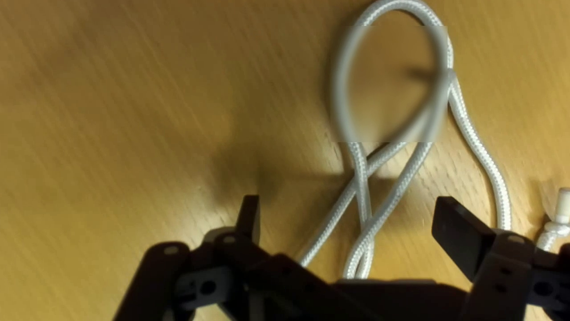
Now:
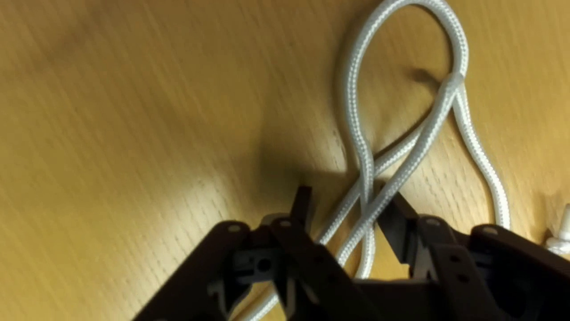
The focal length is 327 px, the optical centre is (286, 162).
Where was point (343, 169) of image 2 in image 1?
[337, 169]
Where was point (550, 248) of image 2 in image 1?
[548, 232]
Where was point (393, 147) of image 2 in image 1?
[387, 144]
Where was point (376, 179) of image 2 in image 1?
[369, 177]
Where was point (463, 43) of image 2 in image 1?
[446, 40]
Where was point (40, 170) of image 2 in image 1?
[49, 188]
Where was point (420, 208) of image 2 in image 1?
[414, 201]
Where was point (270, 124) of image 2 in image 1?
[265, 130]
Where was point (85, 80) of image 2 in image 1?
[86, 100]
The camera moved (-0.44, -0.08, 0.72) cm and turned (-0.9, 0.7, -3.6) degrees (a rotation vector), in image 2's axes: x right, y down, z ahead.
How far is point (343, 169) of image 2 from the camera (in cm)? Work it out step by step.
Same point in image 1: (337, 169)
Lens distortion: small
With the camera's turn undone = (337, 169) rotated by (0.9, -0.7, 3.6) degrees = (333, 167)
Disparity in x = 333 - 343 = -10 px
Pixels from centre = 333 - 286 = 47 px
Depth = (focal length * move right - pixels from centre * move ahead) / disparity = (327 * (-0.44) - 47 * 0.72) / (-10) = (-143.88 - 33.84) / (-10) = -177.72 / (-10) = 17.8 cm
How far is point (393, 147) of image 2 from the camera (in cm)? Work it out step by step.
Same point in image 1: (387, 144)
Lens distortion: small
With the camera's turn undone = (387, 144) rotated by (0.9, -0.7, 3.6) degrees = (384, 145)
Disparity in x = 384 - 393 = -9 px, too small to triangulate
Estimated depth ≈ 17.5 cm
